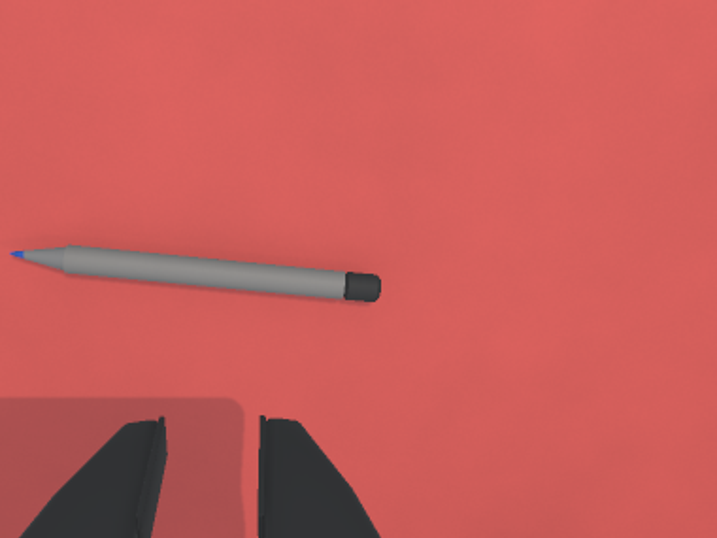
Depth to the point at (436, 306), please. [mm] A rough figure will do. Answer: Around 210 mm.
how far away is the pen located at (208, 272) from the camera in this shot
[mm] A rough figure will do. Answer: Depth: 193 mm.
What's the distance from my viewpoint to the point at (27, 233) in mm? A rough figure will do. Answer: Around 191 mm.
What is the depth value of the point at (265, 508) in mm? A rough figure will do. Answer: Approximately 104 mm.
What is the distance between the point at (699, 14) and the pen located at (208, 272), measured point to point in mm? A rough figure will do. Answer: Around 128 mm, point to point.
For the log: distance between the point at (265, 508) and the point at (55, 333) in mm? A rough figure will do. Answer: It's about 119 mm.
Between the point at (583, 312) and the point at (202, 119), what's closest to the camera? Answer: The point at (202, 119) is nearer.
